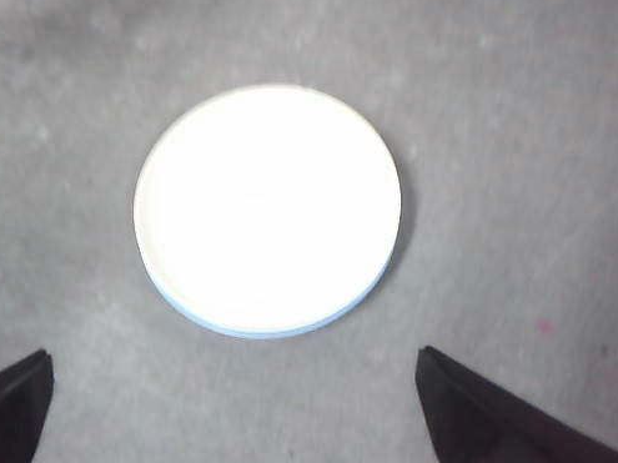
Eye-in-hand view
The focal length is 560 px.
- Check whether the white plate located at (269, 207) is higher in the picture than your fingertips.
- Yes.
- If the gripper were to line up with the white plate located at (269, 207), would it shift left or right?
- I'm going with right.
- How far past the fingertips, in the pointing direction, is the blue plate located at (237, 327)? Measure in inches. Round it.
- Approximately 10 in.
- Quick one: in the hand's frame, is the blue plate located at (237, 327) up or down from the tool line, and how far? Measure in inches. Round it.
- For the arm to point straight at the blue plate located at (237, 327), its up/down shift in the end effector's frame is 6 in down.
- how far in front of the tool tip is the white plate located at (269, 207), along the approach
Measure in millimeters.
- Approx. 334 mm.
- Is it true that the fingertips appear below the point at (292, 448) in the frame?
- No.
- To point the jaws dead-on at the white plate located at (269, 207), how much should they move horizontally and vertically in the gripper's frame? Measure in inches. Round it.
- Shift 1 in to the right and 3 in down.
